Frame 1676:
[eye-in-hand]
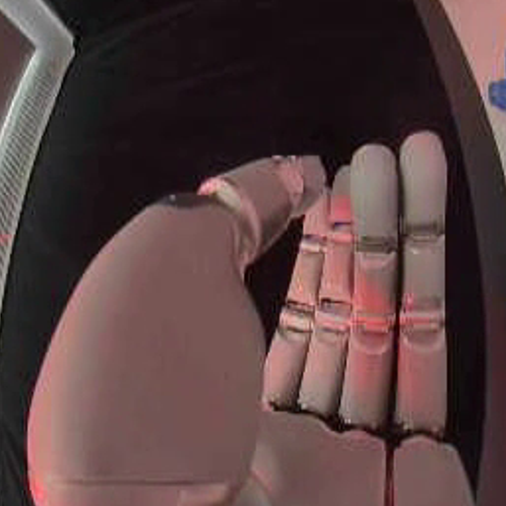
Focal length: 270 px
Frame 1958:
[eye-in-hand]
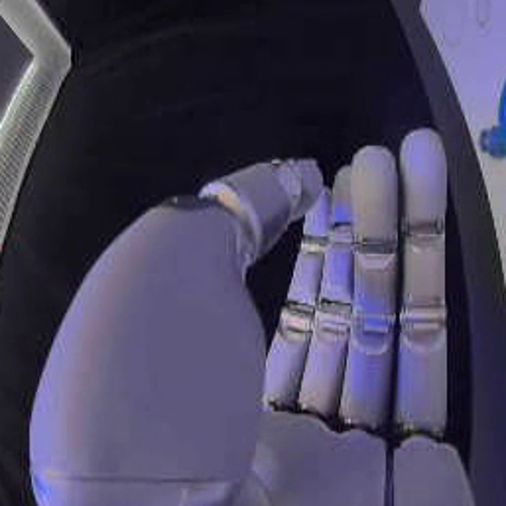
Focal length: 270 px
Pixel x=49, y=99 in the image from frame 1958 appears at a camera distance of 128.8 centimeters.
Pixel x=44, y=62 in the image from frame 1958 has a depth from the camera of 121.2 centimeters.
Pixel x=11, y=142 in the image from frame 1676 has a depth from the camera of 108.5 centimeters.
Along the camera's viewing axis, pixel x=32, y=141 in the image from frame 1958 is 121.1 centimeters out.
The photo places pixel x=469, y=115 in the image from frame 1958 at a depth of 20.8 centimeters.
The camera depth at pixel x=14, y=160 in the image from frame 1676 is 111.5 centimeters.
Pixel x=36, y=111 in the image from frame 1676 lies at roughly 120.0 centimeters from the camera.
